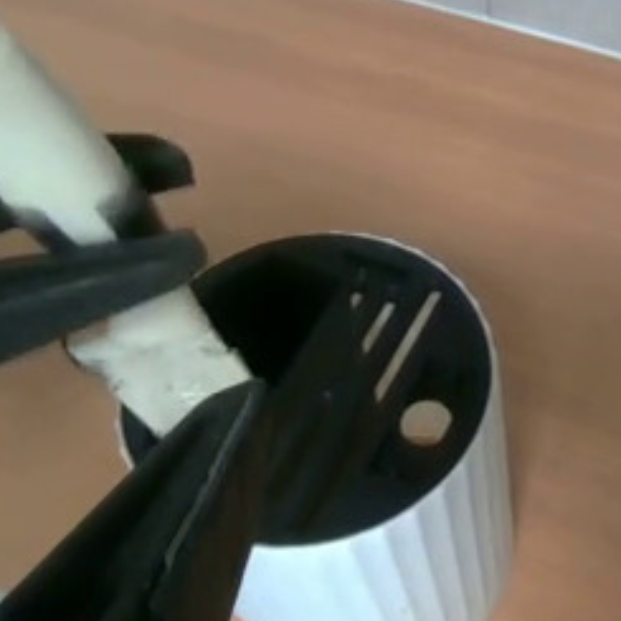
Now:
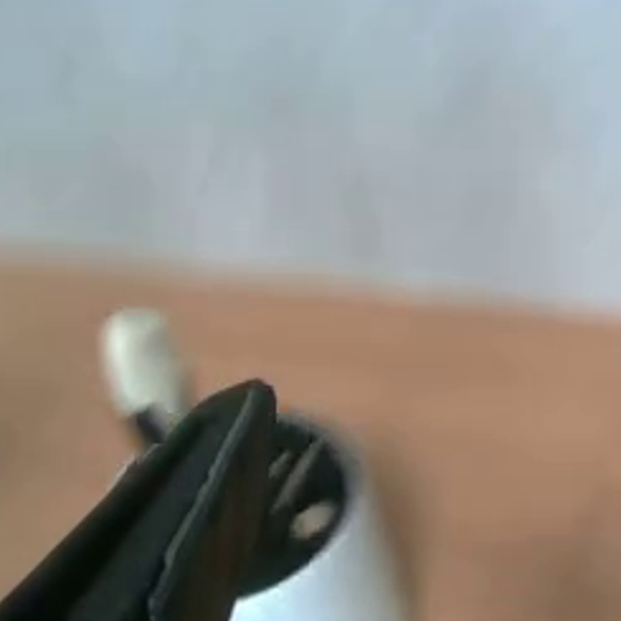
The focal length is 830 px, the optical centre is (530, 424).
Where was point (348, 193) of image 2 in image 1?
out of view
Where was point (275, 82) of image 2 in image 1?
out of view
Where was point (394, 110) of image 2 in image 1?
out of view
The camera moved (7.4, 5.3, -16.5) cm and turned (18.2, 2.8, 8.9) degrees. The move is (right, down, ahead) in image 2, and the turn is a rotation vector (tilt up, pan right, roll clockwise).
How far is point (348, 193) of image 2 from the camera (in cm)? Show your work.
Match in image 1: out of view, so can't triangulate
Estimated depth ≈ 81.6 cm
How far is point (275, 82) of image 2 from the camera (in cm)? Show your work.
Match in image 1: out of view, so can't triangulate
Estimated depth ≈ 76.2 cm
